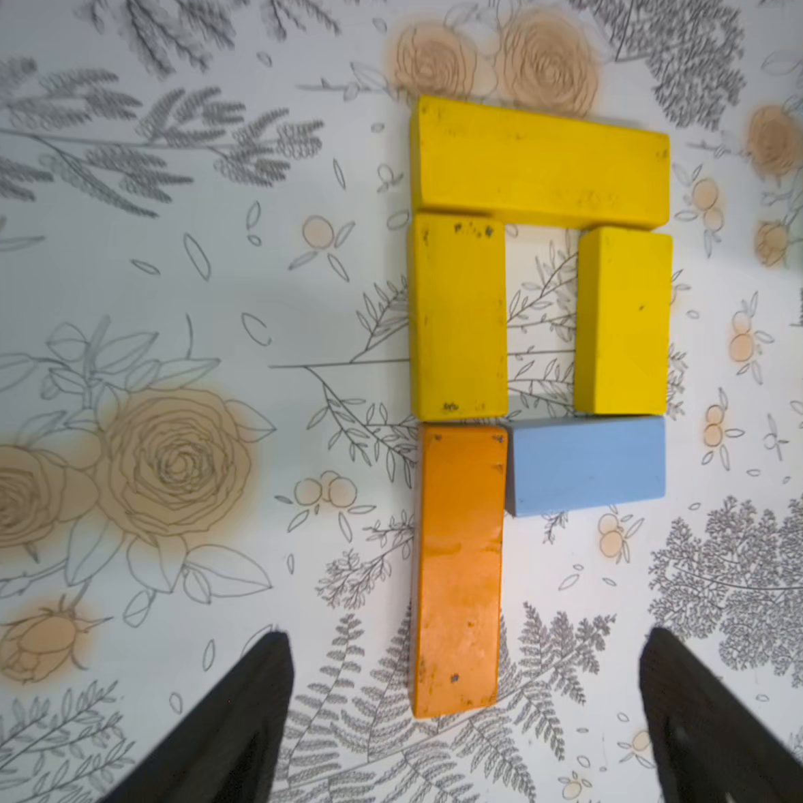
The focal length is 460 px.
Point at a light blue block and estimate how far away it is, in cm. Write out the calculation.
Location: (577, 463)
Edges: (583, 419), (587, 506)
Span in the image = sqrt((587 - 583)^2 + (506 - 419)^2) = 87 px
True span: about 2.9 cm
Distance = focal length * true span / span in the image = 460 * 2.9 / 87 = 15.3 cm
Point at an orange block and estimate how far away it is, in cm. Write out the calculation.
Location: (463, 452)
Edges: (453, 712), (465, 426)
Span in the image = sqrt((465 - 453)^2 + (712 - 426)^2) = 286 px
True span: about 8.8 cm
Distance = focal length * true span / span in the image = 460 * 8.8 / 286 = 14.2 cm
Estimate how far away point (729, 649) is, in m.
0.199
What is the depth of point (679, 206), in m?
0.182
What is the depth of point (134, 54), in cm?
12.7
